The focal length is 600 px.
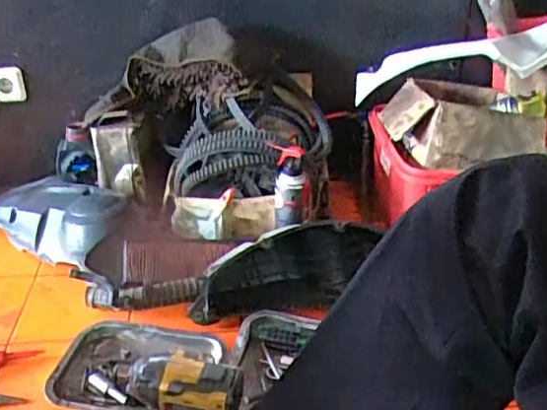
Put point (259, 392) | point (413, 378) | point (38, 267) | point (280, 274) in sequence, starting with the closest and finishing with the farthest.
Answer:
1. point (413, 378)
2. point (259, 392)
3. point (280, 274)
4. point (38, 267)

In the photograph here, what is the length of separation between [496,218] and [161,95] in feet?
3.76

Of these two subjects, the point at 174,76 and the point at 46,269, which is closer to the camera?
the point at 46,269

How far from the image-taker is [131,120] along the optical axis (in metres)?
1.36

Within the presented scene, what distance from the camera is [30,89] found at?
4.884ft

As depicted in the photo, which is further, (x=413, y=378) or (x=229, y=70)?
(x=229, y=70)

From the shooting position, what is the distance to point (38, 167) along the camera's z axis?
1576 millimetres

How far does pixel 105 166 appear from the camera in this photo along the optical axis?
4.350ft

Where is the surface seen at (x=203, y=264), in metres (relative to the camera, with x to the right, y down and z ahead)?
(-0.140, 0.119, 1.186)

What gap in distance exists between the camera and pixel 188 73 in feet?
4.45

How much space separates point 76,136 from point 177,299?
611mm

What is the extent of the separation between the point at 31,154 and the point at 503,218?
4.614 feet

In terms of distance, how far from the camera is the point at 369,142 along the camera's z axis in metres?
1.44

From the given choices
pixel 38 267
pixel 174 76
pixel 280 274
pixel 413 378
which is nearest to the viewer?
pixel 413 378

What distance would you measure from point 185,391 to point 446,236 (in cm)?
31.5

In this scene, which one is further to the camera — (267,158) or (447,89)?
(447,89)

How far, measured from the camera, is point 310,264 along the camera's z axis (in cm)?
112.5

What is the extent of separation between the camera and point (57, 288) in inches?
46.39

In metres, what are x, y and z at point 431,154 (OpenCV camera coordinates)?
(0.300, -0.097, 1.151)

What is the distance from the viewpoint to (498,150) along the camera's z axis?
3.716ft

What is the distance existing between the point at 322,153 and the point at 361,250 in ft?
1.11

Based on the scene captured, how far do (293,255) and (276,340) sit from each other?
0.576ft

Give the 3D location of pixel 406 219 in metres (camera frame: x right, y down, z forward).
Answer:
(0.104, 0.011, 0.473)
